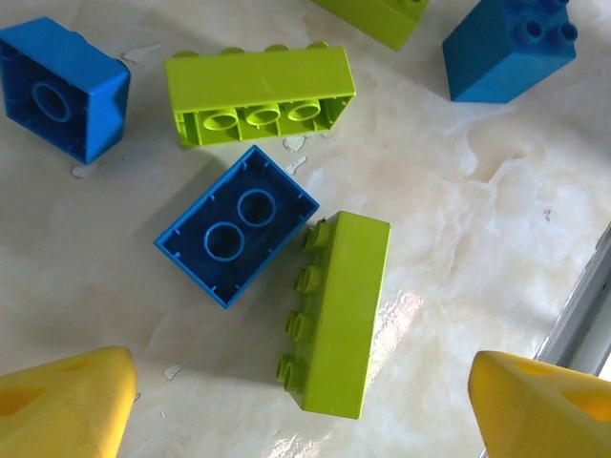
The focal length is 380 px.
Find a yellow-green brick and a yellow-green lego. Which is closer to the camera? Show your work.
Yellow-green brick: pixel (389, 21), depth ≈ 16.6 cm
Yellow-green lego: pixel (323, 372), depth ≈ 11.5 cm
Comparison: 11.5 < 16.6
Closer: yellow-green lego
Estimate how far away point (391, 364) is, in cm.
15.1
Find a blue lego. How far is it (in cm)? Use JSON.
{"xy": [67, 90], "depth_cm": 11.5}
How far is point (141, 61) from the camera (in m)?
0.150
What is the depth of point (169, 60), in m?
0.120
